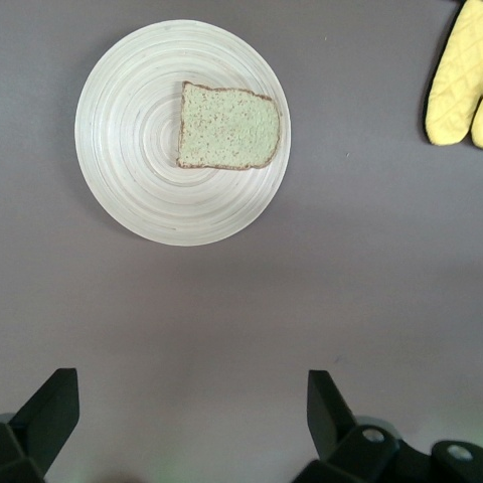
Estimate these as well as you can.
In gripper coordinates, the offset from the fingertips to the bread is 2.6 centimeters to the right, 19.7 centimeters up and 40.3 centimeters forward.
